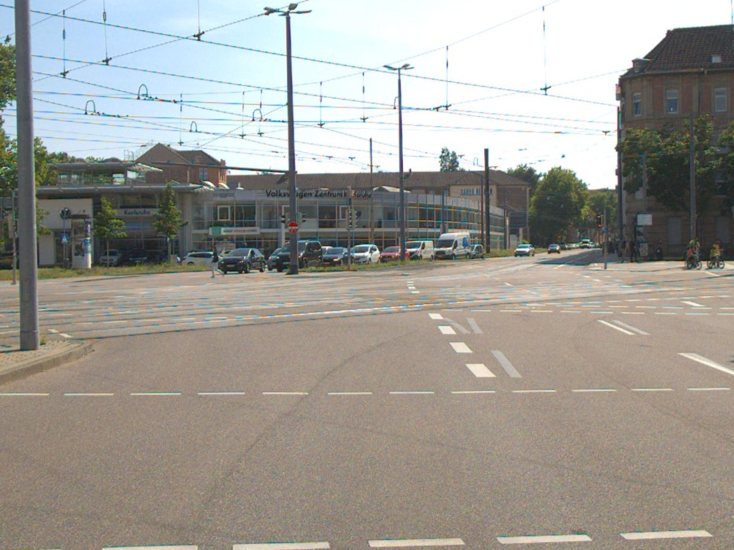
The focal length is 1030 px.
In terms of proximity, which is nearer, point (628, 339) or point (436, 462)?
point (436, 462)

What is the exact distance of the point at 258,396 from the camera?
1085cm

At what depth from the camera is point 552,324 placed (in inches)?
797

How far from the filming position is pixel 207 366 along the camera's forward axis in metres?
13.7

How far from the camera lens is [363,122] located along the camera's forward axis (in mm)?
34128

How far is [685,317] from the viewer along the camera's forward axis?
22.1m

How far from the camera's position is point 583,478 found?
7.04 metres

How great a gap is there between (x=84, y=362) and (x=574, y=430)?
24.4ft

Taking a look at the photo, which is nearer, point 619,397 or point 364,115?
point 619,397

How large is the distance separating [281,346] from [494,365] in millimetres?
3866

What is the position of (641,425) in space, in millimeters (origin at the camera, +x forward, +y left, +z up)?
(9149, -2448, -1281)

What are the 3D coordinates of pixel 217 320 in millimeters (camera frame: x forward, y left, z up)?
(21088, 3070, -890)

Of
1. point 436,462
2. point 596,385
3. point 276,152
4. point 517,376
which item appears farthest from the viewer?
point 276,152

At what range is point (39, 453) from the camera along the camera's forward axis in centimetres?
775

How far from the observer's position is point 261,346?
1632 cm

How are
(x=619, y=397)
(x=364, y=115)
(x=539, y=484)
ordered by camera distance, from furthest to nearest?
(x=364, y=115), (x=619, y=397), (x=539, y=484)

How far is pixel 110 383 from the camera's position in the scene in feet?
39.2

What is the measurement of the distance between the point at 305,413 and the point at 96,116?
73.5 ft

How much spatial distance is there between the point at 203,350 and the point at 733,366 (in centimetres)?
765

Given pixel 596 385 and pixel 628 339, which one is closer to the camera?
pixel 596 385

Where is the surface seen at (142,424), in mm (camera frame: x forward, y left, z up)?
(9102, 1984, -1257)

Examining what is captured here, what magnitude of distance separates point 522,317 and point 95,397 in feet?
41.4

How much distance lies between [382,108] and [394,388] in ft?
65.5
